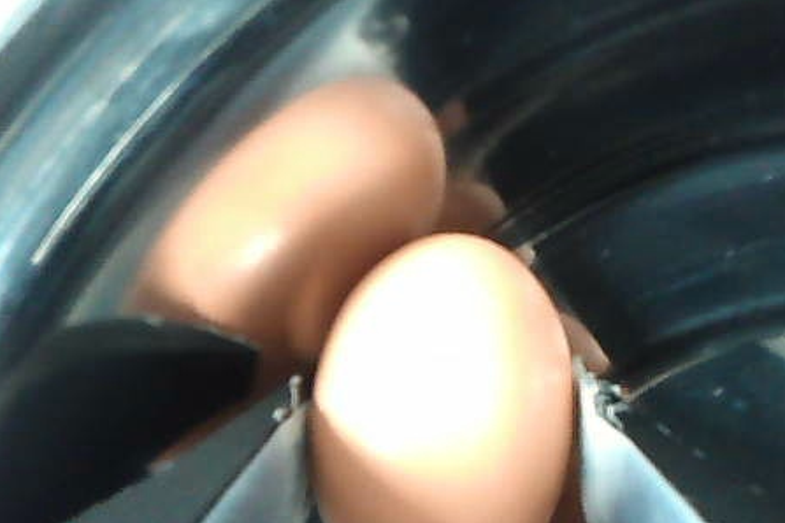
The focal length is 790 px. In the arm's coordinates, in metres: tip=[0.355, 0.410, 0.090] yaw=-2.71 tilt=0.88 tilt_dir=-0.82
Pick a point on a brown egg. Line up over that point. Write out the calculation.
Brown egg: at (441, 411)
Spot straight below the gripper: (452, 436)
Error right in the picture ~ 0.006 m
Error up in the picture ~ -0.002 m
Picture right, in the arm's axes = (cos(yaw), sin(yaw)) = (cos(-2.71), sin(-2.71)) = (-0.908, -0.418)
Picture up, in the arm's axes = (-sin(yaw), cos(yaw)) = (0.418, -0.908)
Move = error right * picture right + error up * picture up = 0.006 * (-0.908, -0.418) + (-0.002) * (0.418, -0.908) = (-0.006, -0.001) m
New position = tip + move = (0.355, 0.410) + (-0.006, -0.001) = (0.349, 0.409) m
Length of the move = sqrt((-0.006)**2 + (-0.001)**2) = 0.006 m
Lined up already (within 0.02 m)? 0.006 < 0.02, so yes
